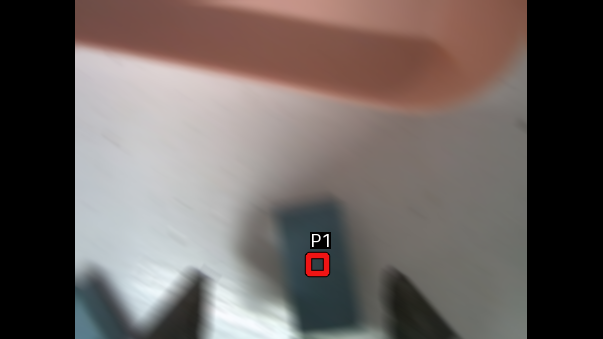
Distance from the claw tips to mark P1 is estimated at 1 cm.
